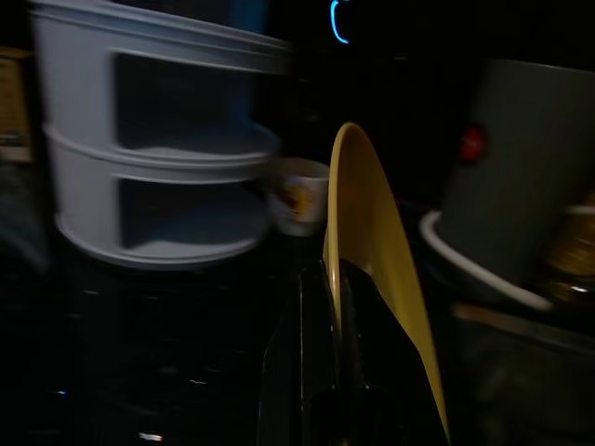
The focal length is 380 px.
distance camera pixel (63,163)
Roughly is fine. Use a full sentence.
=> Pixel (63,163) is at a depth of 14 inches.
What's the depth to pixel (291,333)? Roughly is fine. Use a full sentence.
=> The photo places pixel (291,333) at a depth of 3 inches.
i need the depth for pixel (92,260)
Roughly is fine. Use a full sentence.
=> The range from the camera to pixel (92,260) is 14 inches.
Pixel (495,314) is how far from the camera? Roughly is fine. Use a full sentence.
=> The range from the camera to pixel (495,314) is 16 inches.
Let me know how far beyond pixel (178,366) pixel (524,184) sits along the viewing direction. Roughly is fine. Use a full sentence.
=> From the camera, pixel (524,184) is more distant than pixel (178,366) by 4 inches.
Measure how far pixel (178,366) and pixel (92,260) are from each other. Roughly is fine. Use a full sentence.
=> A string stretched from pixel (178,366) to pixel (92,260) would measure 6 inches.
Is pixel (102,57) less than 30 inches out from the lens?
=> yes
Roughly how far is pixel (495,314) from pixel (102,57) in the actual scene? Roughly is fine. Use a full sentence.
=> Going straight from pixel (495,314) to pixel (102,57) covers 18 inches.
